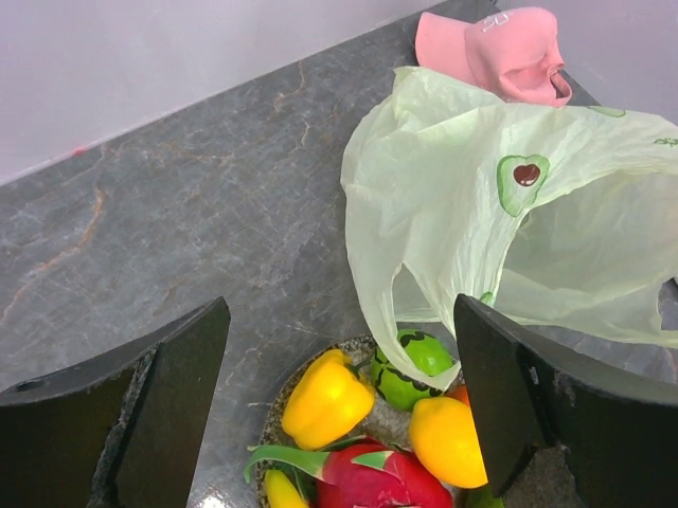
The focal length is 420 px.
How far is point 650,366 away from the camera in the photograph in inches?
21.28

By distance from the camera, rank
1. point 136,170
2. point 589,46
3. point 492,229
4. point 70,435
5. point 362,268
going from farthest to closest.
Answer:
1. point 589,46
2. point 136,170
3. point 362,268
4. point 492,229
5. point 70,435

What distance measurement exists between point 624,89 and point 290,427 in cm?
78.1

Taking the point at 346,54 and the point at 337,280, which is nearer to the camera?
the point at 337,280

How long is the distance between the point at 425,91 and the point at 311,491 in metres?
0.41

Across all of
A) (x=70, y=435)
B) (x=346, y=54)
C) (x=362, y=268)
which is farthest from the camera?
(x=346, y=54)

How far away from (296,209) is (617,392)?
0.48 m

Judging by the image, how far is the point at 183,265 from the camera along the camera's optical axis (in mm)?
477

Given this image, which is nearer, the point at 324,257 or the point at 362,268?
the point at 362,268

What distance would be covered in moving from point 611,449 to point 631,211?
471mm

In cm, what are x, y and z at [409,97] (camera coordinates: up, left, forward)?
(17.3, -7.1, 45.4)

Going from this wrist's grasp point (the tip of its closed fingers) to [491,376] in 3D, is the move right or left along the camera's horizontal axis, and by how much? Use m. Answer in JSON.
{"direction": "right", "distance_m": 0.041}

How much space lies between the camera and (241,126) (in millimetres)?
563

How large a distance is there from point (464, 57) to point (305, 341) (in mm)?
501

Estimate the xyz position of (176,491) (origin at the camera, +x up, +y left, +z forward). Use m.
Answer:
(-0.060, 0.042, 0.103)

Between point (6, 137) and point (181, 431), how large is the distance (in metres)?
0.49

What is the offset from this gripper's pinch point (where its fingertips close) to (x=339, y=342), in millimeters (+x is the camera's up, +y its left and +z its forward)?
(-81, 4, 327)

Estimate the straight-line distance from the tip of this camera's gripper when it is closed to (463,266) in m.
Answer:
0.21

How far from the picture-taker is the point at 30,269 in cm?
44.3

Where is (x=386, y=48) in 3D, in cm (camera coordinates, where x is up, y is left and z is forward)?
(34.0, -6.8, 67.6)

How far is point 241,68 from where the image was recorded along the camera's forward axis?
57.1cm

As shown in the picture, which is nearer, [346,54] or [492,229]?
[492,229]

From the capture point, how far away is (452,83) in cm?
44.3

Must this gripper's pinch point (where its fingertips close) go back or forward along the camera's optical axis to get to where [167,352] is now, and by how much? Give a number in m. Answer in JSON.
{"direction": "back", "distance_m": 0.051}

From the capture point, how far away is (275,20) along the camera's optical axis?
544mm

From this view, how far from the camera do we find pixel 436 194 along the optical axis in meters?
0.39

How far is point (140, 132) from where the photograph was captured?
531 millimetres
